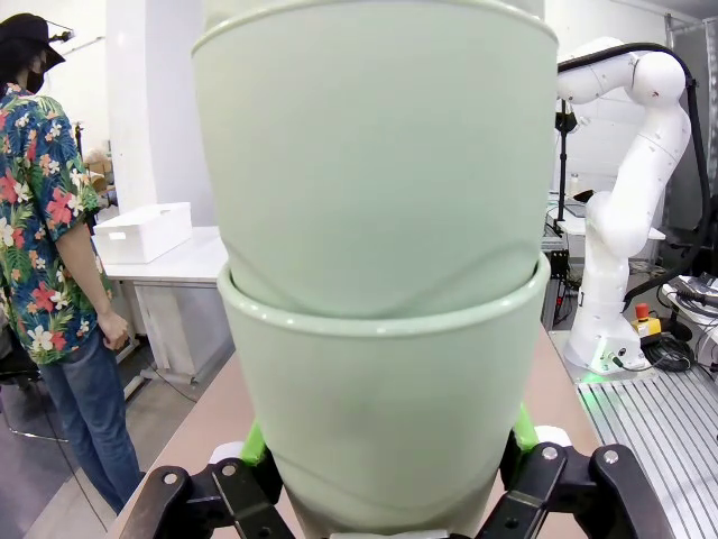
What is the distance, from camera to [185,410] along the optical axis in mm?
1921

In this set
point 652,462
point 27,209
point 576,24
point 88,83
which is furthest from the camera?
point 576,24

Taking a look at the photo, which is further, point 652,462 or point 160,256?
point 160,256

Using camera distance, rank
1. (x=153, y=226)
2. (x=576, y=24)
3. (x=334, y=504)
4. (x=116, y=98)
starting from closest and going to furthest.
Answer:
(x=334, y=504), (x=153, y=226), (x=116, y=98), (x=576, y=24)

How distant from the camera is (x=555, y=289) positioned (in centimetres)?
201.0

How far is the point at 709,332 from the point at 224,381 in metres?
1.143

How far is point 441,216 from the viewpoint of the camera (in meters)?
0.064

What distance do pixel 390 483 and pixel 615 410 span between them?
0.849 meters

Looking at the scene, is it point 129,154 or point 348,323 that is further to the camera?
point 129,154

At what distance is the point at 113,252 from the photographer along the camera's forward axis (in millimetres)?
1326

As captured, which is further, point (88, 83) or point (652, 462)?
point (88, 83)

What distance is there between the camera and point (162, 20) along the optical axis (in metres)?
1.525

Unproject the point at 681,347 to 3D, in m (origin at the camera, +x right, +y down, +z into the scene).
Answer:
(0.869, 0.190, 0.850)

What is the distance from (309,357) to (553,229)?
2.258 m

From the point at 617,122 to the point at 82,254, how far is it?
13.252ft

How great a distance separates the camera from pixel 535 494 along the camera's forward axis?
0.259 feet

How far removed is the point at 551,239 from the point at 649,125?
1.360 meters

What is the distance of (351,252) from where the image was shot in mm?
66

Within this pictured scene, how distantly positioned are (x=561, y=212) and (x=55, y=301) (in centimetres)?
227.8

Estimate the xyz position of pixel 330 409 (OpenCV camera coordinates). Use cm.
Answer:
(-0.6, 2.6, 7.7)

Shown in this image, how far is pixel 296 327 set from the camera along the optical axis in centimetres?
7.1

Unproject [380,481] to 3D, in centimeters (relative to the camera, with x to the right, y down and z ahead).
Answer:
(0.4, 4.6, 8.5)

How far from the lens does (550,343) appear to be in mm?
724
